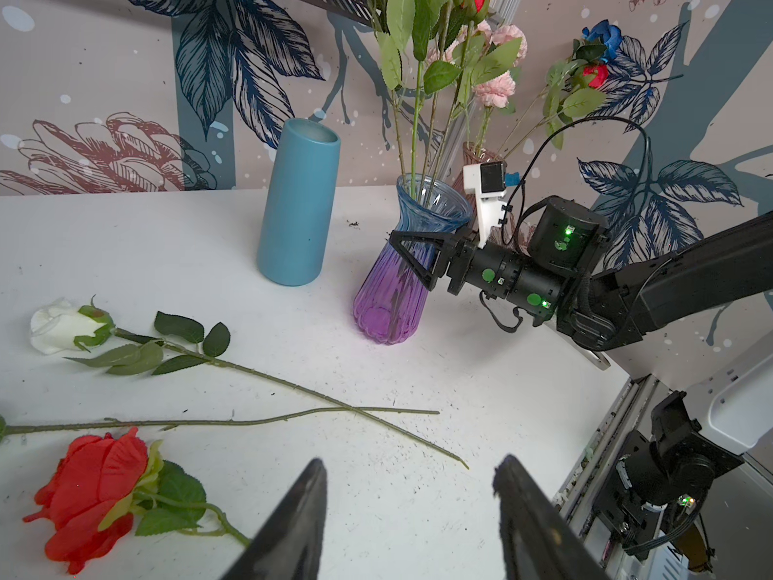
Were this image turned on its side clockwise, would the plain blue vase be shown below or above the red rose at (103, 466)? Below
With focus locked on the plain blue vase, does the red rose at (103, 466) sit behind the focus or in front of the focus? In front of the focus
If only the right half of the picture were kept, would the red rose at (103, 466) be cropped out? Yes
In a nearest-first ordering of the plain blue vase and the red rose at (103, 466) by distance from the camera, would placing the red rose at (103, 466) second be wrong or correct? Wrong
